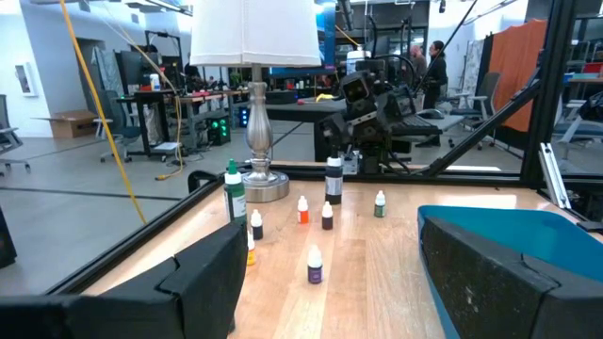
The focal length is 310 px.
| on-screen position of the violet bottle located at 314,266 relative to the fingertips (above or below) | below |
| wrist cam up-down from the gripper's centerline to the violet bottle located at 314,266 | down by 19 centimeters |
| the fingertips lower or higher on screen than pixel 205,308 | higher |
